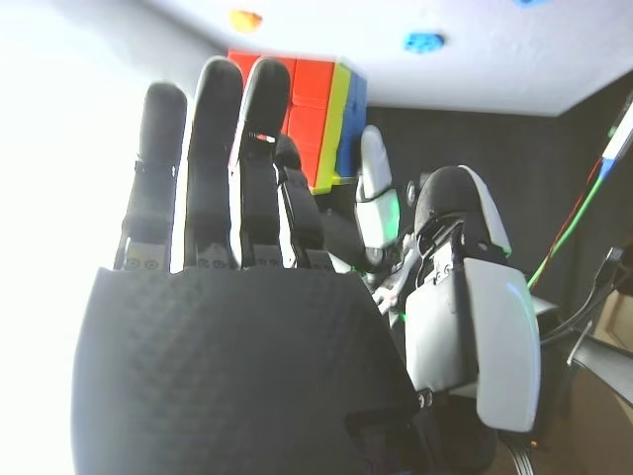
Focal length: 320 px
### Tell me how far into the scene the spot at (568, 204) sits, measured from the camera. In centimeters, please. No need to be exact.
90 cm.

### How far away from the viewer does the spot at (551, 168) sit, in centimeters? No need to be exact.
About 88 cm.

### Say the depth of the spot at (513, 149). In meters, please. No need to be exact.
Roughly 0.88 m from the viewpoint.

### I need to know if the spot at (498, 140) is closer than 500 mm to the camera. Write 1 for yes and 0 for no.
0

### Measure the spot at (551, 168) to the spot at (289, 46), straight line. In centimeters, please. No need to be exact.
approx 82 cm

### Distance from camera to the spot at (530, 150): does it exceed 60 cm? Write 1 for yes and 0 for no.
1

